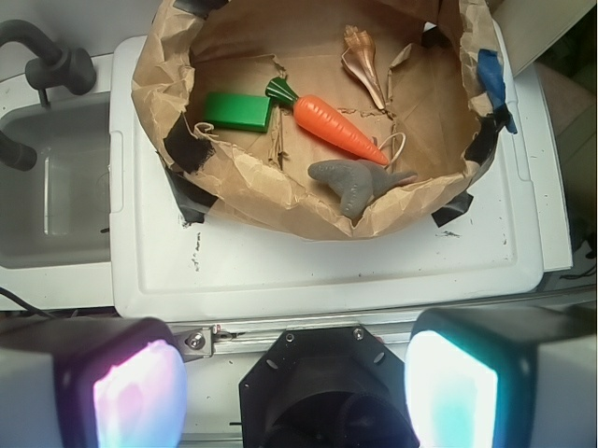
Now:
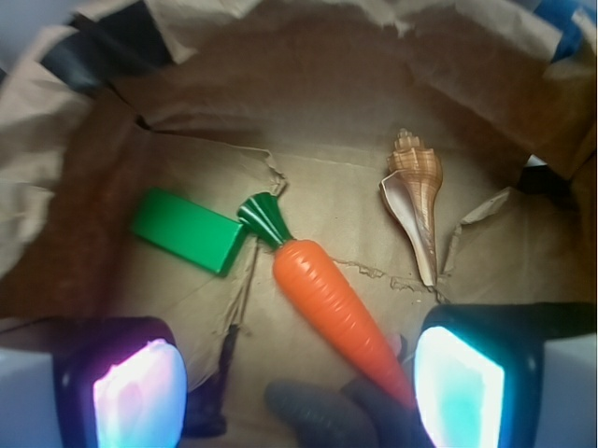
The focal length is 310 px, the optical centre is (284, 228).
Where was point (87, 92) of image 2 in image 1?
[203, 18]
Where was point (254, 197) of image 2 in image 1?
[273, 80]
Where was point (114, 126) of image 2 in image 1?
hidden
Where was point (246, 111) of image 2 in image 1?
[251, 36]
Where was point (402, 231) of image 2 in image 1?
[360, 83]
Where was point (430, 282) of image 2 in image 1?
[382, 106]
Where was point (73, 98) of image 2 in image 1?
[197, 21]
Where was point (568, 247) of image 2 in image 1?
[456, 69]
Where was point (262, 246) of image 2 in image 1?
[283, 111]
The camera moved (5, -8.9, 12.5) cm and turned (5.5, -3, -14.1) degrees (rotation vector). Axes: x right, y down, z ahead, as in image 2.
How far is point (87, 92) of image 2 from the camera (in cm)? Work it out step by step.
Same point in image 1: (203, 18)
Lens distortion: too large to triangulate
Depth by eye: about 9.0 cm
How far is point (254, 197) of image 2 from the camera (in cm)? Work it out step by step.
Same point in image 1: (273, 80)
Lens distortion: small
Without the rotation = (273, 80) rotated by (-5.5, 3, 14.1) degrees = (321, 118)
Disparity in y = 118 - 197 = -79 px
Pixels from centre = 118 - 228 = -110 px
Depth = (focal length * move down - pixels from centre * move ahead) / disparity = (310 * (-8.9) - (-110) * 12.5) / (-79) = (-2759 - (-1375)) / (-79) = -1384 / (-79) = 17.5 cm
